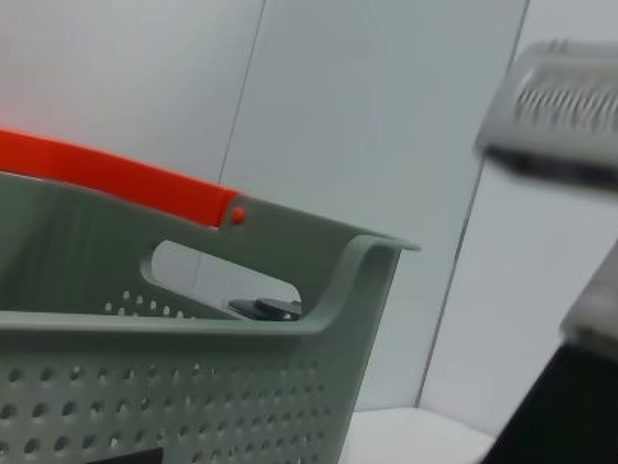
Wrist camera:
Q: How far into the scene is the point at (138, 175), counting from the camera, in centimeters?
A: It's roughly 52.2cm from the lens.
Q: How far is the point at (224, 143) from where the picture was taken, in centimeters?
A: Maybe 66.0cm.
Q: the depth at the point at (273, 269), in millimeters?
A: 470mm from the camera.
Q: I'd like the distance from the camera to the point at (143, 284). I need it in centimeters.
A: It's about 51.6cm away.
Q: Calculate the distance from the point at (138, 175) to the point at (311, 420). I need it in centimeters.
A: About 21.1cm, straight-line.
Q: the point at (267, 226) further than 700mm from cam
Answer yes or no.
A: no
